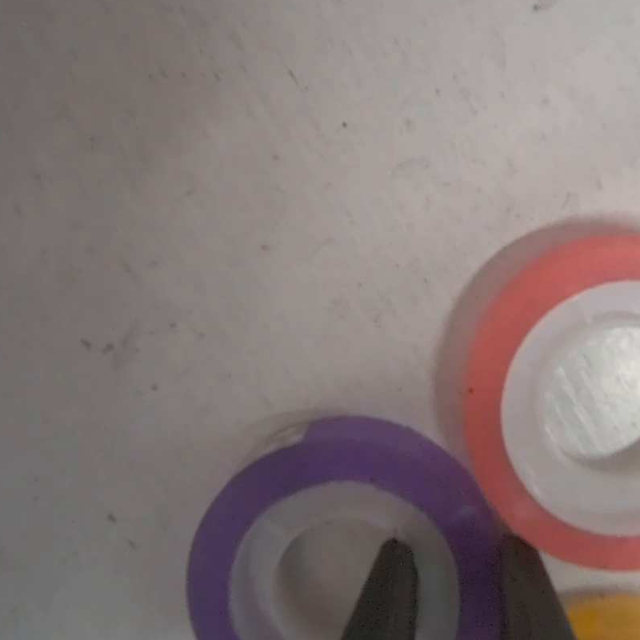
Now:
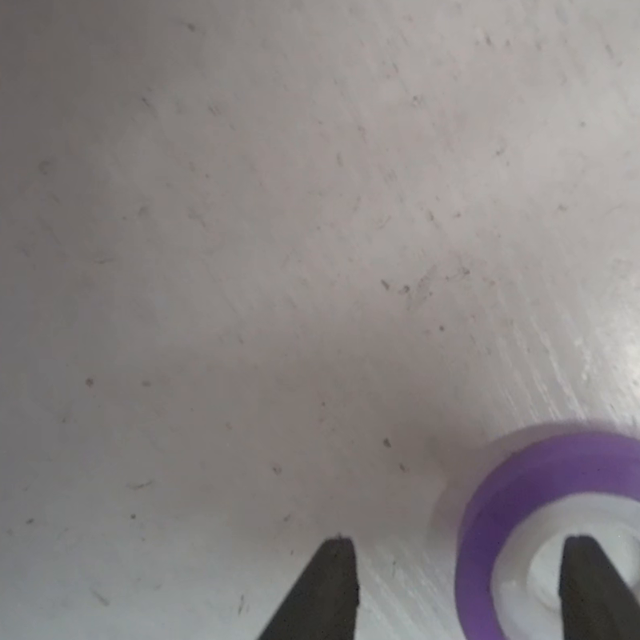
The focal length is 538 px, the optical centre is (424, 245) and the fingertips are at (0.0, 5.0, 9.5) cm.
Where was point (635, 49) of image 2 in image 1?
[319, 73]
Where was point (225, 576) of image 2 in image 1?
out of view
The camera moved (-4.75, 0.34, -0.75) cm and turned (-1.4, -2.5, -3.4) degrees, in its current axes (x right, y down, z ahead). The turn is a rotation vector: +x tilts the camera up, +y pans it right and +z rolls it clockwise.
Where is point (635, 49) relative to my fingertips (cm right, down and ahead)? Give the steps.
Match in image 1: (319, 73)
Lens distortion: small
Corrected for the turn = (319, 73) rotated by (1.4, 2.5, 3.4) degrees = (353, 54)
Parallax in x = 353 - 635 = -282 px
Pixels from centre = 353 - 424 = -71 px
Depth = (focal length * move right - pixels from centre * move ahead) / parallax = (538 * (-4.75) - (-71) * (-0.75)) / (-282) = (-2555.5 - 53.25) / (-282) = -2608.75 / (-282) = 9.3 cm
Right of the camera: about 3.6 cm
Down from the camera: about -3.2 cm
From the fingertips = (right, down, depth) - fingertips = (3.6, -3.2, 9.3) - (0.0, 5.0, 9.5) = (3.6, -8.2, -0.2) cm
Is that point where the fingertips would close? no
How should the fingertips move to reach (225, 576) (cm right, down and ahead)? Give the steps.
Match in image 1: out of view, so can't triangulate
Depth: about 11.6 cm
Right of the camera: about -4.4 cm
Down from the camera: about 6.7 cm
From the fingertips = (right, down, depth) - fingertips = (-4.4, 6.7, 11.6) - (0.0, 5.0, 9.5) = (-4.4, 1.7, 2.1) cm
Is that point where the fingertips would close? no
